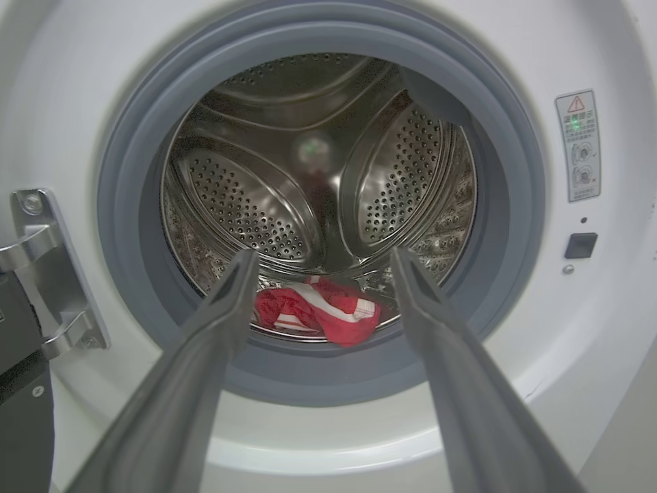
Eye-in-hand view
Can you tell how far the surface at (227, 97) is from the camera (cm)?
54.7 centimetres.
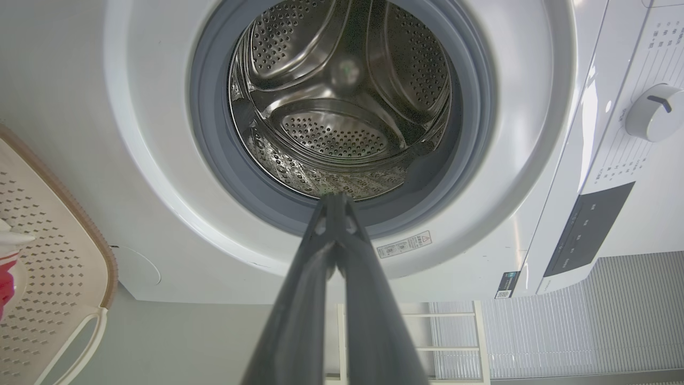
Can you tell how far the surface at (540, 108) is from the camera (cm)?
27.3 centimetres.
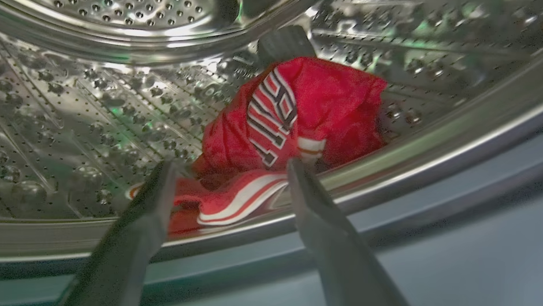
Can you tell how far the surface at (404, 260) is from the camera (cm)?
15.3 centimetres.
